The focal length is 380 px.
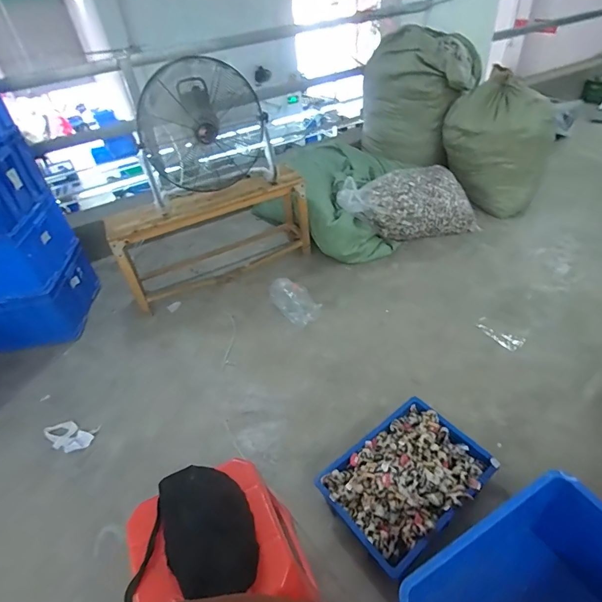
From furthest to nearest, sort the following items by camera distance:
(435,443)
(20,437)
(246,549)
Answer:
(20,437) → (435,443) → (246,549)

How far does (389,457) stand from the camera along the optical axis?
1159mm

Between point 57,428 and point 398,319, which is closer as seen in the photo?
point 57,428

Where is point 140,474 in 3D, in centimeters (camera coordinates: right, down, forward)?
(-56.4, 60.8, 134.2)

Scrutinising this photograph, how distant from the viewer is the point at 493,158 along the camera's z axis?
226.1 cm

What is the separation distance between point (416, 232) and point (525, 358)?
86.7 cm

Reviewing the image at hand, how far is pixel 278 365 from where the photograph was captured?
1.609 m

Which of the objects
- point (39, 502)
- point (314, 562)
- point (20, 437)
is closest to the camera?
point (314, 562)

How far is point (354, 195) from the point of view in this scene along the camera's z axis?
1.955 metres

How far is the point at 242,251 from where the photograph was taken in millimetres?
2303

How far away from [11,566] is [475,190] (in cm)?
278.5

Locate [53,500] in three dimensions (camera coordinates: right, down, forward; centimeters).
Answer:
(-86.2, 69.3, 132.0)

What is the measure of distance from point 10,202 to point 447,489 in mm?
2020

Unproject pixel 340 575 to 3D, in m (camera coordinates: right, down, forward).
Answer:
(0.105, 0.731, 1.026)

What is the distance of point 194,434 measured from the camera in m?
1.417

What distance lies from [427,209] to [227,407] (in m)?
1.432

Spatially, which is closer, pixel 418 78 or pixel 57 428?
pixel 57 428

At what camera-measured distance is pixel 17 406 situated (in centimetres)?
160.4

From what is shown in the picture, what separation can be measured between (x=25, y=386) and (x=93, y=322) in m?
0.397

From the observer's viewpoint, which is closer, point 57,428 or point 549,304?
point 57,428

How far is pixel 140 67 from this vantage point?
6.979 ft

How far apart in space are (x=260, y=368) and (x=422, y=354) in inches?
26.41

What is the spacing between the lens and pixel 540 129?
2070 mm
